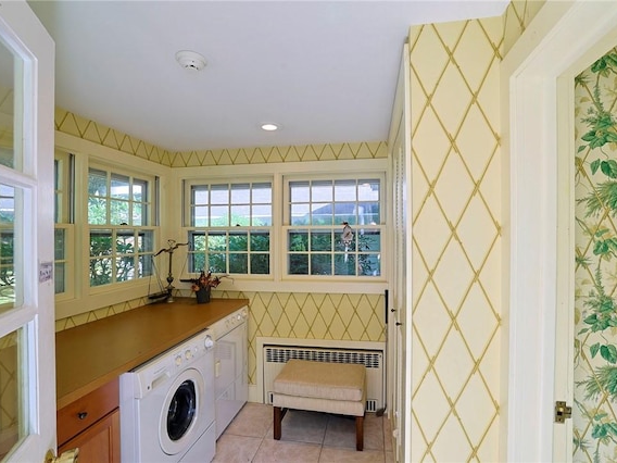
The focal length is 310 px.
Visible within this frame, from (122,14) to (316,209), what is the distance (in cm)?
195

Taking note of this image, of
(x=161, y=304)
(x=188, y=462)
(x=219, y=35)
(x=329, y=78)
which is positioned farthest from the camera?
(x=161, y=304)

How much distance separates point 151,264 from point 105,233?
0.52 m

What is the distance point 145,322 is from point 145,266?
78cm

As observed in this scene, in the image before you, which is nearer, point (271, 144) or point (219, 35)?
point (219, 35)

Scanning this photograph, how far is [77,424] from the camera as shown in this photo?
1.22 meters

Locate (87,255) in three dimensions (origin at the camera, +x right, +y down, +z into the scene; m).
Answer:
(-1.48, 0.16, 2.10)

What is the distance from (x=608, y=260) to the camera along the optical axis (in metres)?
1.05

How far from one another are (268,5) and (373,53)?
0.48 meters

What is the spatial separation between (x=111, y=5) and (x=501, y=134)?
54.3 inches

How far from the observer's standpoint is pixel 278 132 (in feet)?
7.59

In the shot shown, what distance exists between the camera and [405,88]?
3.70ft

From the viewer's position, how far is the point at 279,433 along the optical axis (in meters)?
2.24

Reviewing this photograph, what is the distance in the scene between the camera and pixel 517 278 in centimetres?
95

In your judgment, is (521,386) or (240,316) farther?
(240,316)

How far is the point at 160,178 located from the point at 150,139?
394 millimetres

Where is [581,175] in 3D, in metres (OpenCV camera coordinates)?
(0.97, -0.20, 1.05)

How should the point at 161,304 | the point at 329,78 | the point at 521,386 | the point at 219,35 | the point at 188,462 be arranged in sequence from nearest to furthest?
the point at 521,386, the point at 219,35, the point at 329,78, the point at 188,462, the point at 161,304

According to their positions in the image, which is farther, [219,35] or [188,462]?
[188,462]

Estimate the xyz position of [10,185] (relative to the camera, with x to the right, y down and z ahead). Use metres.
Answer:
(-0.64, -0.10, 0.68)

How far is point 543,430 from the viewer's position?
37.5 inches

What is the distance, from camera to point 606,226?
1.04 metres

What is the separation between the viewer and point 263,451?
2.11m
